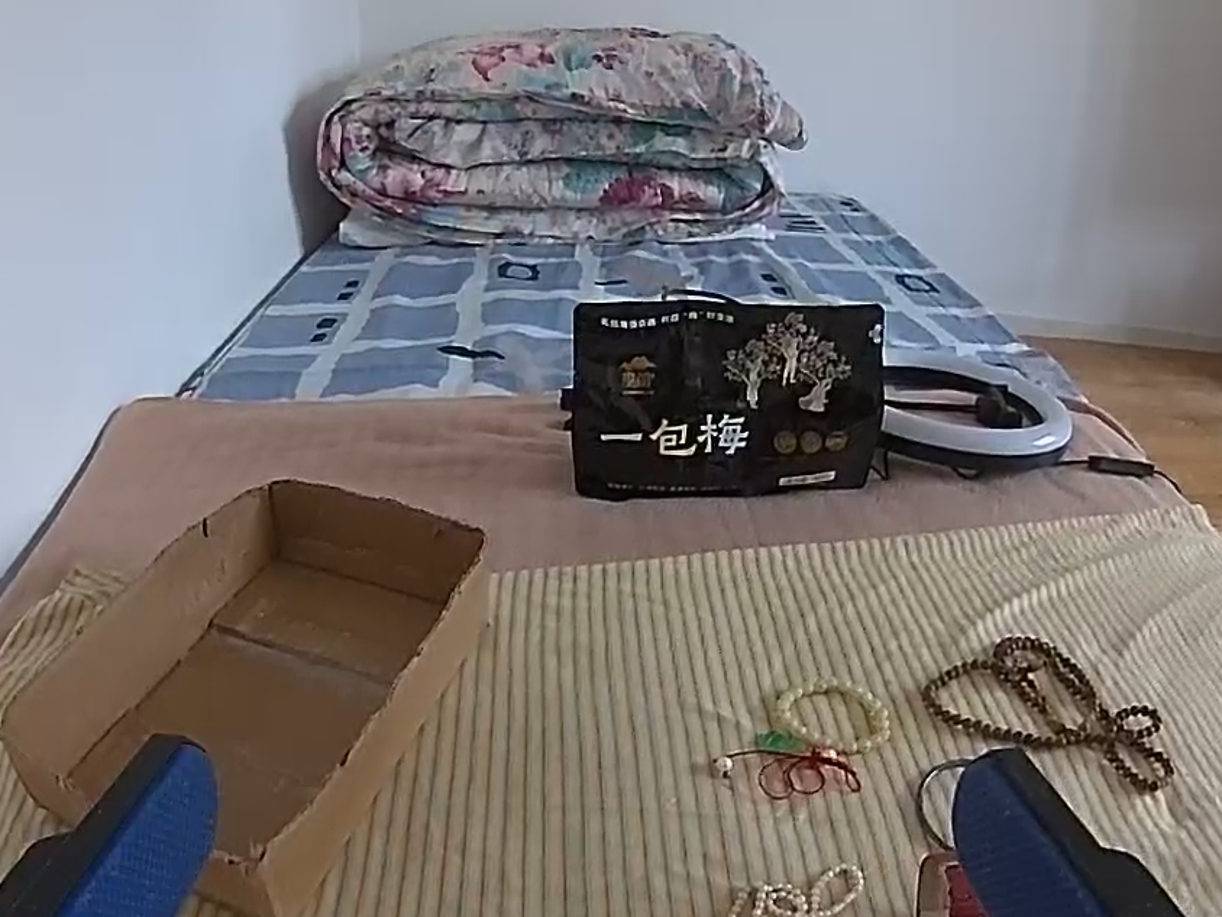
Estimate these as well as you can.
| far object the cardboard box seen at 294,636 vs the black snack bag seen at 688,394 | black snack bag |
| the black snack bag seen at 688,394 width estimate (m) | 0.149 |
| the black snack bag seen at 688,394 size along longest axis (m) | 0.242 |
